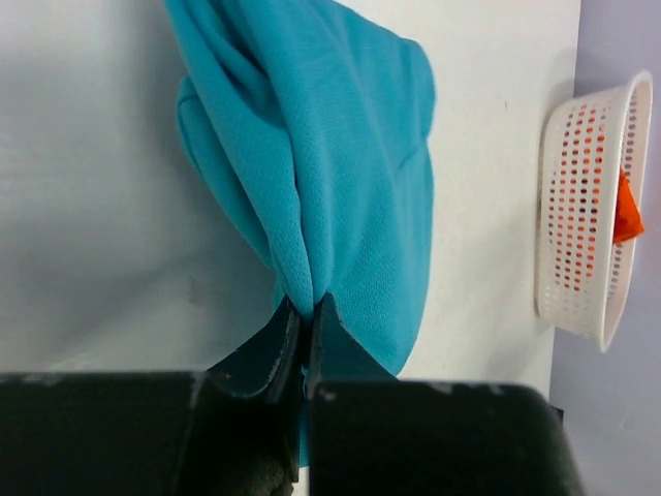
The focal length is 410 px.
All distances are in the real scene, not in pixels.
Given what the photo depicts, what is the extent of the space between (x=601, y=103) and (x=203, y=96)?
48.5cm

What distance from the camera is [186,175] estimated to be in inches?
6.80

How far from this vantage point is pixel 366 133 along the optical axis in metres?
0.17

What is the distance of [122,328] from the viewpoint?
162 millimetres

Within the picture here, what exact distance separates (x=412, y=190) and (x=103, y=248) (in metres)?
0.15

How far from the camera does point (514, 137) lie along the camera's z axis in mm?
437

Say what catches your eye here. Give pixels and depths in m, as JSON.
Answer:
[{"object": "folded deep teal shirt", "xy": [331, 175], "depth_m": 0.145}]

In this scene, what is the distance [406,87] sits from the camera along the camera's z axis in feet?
0.72

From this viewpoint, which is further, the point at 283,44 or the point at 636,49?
the point at 636,49

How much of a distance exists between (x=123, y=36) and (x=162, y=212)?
0.217ft

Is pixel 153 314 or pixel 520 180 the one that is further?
pixel 520 180

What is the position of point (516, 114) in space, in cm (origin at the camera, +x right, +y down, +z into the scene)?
(20.2, -14.9, 43.2)

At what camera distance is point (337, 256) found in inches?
5.90

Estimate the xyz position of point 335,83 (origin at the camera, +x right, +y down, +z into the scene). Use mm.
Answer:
(3, -64, 154)

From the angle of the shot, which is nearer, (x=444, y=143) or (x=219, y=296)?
(x=219, y=296)

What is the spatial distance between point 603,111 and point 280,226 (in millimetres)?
472

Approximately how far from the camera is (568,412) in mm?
780

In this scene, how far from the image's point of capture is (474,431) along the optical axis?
31mm
